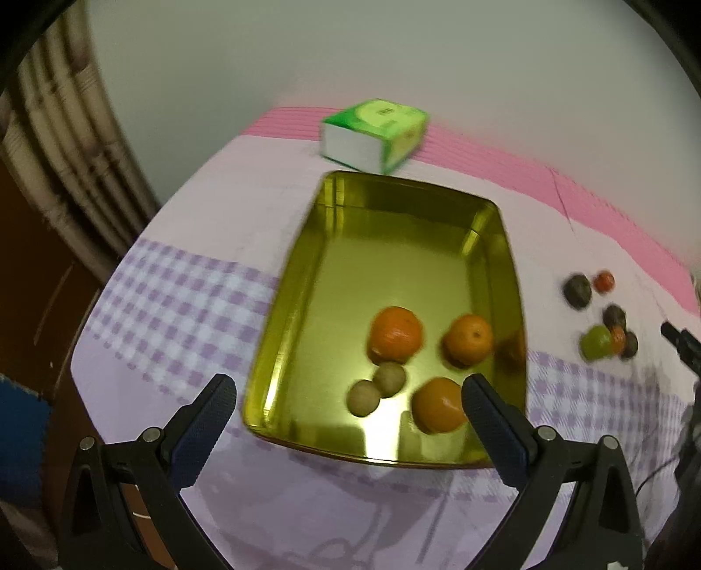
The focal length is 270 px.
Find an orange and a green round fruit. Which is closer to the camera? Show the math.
Orange: pixel (395, 339), depth ≈ 17.7 cm
Green round fruit: pixel (578, 287), depth ≈ 21.9 cm
Compare the depths: 17.7 < 21.9
Closer to the camera: orange
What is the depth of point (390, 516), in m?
0.143
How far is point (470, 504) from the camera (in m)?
0.143
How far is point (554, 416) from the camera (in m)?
0.174
